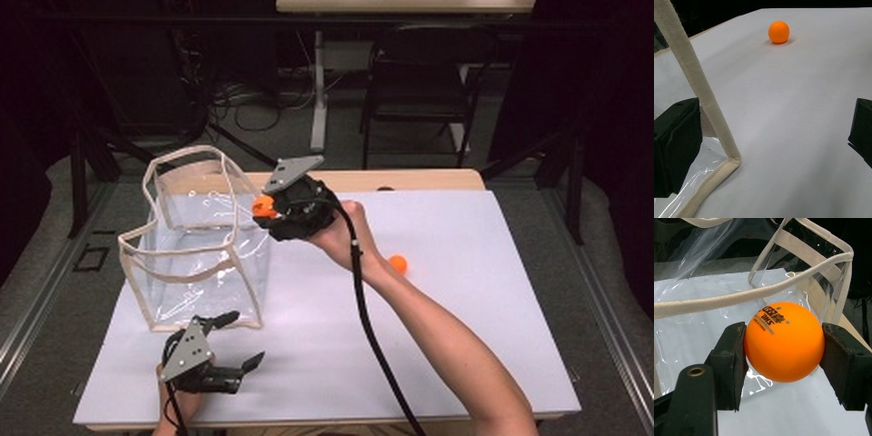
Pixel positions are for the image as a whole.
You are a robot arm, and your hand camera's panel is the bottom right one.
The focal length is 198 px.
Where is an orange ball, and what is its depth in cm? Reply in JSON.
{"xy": [784, 341], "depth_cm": 6.9}
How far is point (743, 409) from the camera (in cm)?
29.1
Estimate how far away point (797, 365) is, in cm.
7.1
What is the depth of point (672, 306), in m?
0.106
